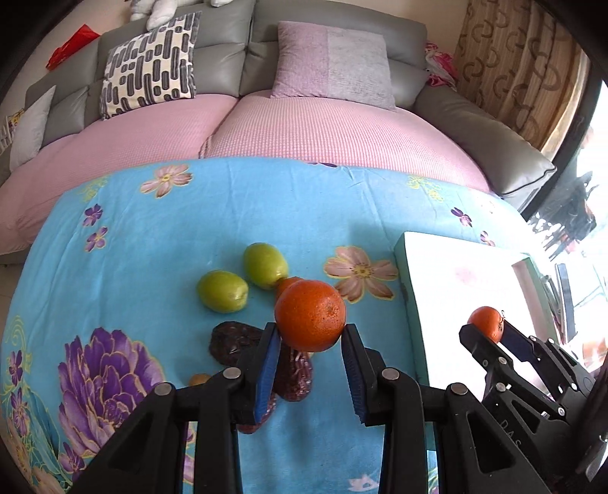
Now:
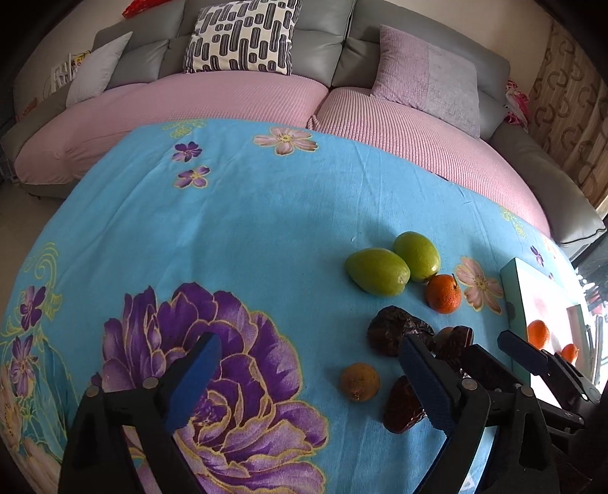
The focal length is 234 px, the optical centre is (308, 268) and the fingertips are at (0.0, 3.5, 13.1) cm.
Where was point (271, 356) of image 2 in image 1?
[146, 373]
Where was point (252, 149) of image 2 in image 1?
[138, 199]
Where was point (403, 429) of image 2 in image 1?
[253, 430]
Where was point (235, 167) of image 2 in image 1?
[124, 222]
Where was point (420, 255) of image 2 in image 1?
[261, 264]
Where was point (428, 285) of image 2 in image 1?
[277, 291]
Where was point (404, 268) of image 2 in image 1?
[239, 284]
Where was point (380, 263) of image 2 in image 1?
[215, 285]
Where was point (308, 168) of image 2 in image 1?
[179, 203]
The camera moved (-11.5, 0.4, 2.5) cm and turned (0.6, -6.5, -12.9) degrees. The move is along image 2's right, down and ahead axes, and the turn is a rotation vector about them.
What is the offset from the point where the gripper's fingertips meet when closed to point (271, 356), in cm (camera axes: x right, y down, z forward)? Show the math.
Match in image 1: (146, 373)
Lens distortion: too large to triangulate
Depth by eye ~ 14.4 cm
Right of the camera ~ -2.4 cm
Down from the camera ~ 5.8 cm
From the fingertips = (right, down, depth) - fingertips = (-2.4, 5.8, 14.4) - (0.0, 3.5, 13.1) = (-2.4, 2.3, 1.3) cm
Would closing now pinch that exact spot? no
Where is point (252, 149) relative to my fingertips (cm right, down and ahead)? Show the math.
Match in image 1: (138, 199)
Lens distortion: too large to triangulate
Depth by eye ~ 26.3 cm
Right of the camera ~ -7.0 cm
Down from the camera ~ -15.0 cm
From the fingertips = (right, down, depth) - fingertips = (-7.0, -15.0, 26.3) - (0.0, 3.5, 13.1) = (-7.0, -18.5, 13.2) cm
Would closing now pinch that exact spot? no
